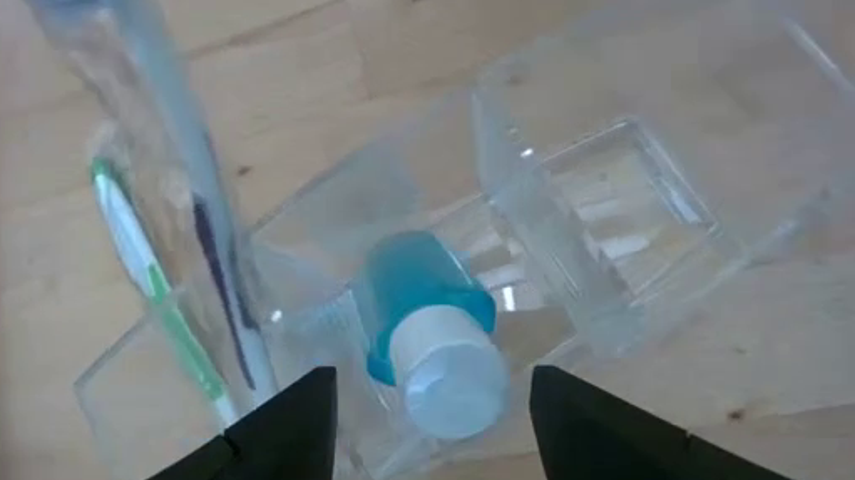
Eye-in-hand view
(1) What is the depth gap between the gripper fingertips and the toothbrush at (x=129, y=234), along the approach direction only?
Solution: 0.138 m
(2) The toothbrush at (x=129, y=234) is on the left or the right of the end effector?
Solution: left
(3) So how far away from us is the white cap at (x=449, y=365) in this picture?
Solution: 0.105 m
(4) how much up/down does the arm need to go, in the gripper's frame, to face the white cap at (x=449, y=365) straight on
Solution: up by 0.006 m
